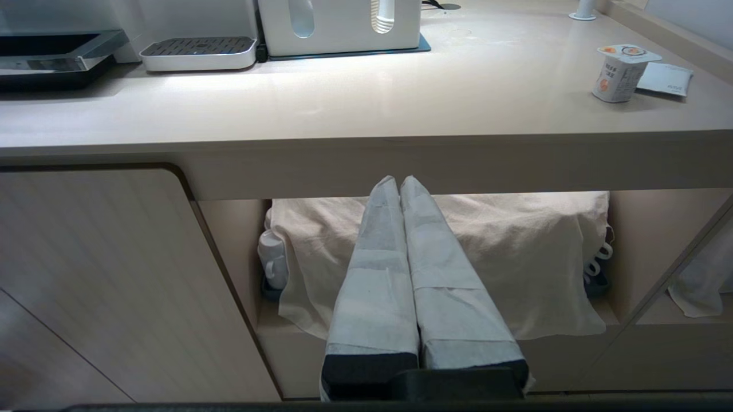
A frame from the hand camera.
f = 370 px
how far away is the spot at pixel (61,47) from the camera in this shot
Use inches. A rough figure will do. It's roughly 23 in from the lens.
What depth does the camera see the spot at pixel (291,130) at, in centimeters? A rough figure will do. The depth is 48 cm.
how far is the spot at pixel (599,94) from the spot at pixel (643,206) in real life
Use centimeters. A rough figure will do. 33 cm
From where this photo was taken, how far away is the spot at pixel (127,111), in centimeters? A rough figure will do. Around 53 cm.
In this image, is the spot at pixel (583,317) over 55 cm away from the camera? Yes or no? yes
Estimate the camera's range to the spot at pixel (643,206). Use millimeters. Somewhere near 723 mm.
